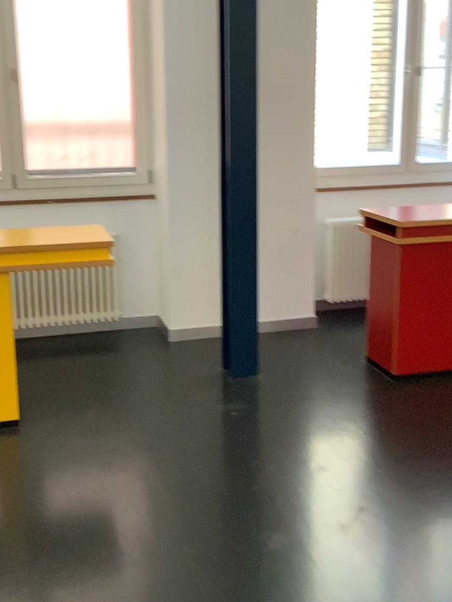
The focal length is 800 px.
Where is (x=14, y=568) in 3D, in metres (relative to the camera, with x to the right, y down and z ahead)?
(-0.71, 0.90, 2.72)

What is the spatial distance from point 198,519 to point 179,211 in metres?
2.39

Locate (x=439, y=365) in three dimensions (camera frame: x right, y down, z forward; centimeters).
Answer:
(119, 36, 452)

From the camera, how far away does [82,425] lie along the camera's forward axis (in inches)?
151

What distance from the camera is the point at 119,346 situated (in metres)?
4.99

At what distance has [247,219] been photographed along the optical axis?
429 cm

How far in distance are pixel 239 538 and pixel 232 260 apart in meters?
1.81

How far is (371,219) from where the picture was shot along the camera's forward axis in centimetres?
460

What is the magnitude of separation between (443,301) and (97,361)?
201 centimetres

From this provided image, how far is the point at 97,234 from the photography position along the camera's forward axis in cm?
387

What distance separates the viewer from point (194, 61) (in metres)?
4.77

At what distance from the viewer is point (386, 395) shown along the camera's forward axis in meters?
4.19

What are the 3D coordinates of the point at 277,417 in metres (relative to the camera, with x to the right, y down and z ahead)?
(0.25, 0.57, 3.92)

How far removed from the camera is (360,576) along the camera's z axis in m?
2.69

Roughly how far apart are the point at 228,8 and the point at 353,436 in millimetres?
2242

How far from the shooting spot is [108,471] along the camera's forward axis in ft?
11.1
